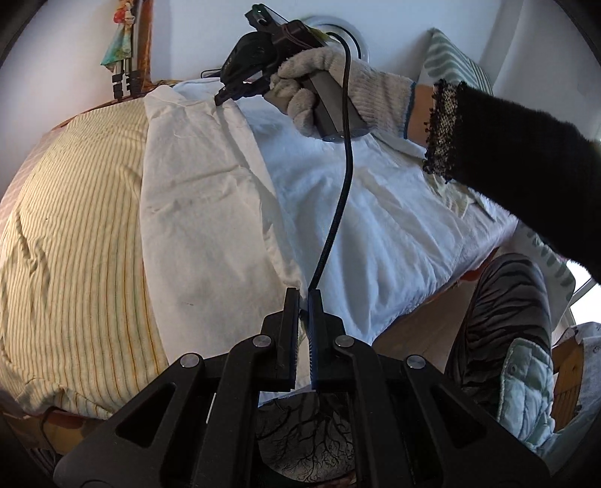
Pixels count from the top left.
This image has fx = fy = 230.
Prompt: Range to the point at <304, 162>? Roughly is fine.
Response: I'd estimate 10 in.

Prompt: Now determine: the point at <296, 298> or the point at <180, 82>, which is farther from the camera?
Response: The point at <180, 82> is further.

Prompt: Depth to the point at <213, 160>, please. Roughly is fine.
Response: About 7 in from the camera.

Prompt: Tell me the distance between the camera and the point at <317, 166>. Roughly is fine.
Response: Maybe 11 in.

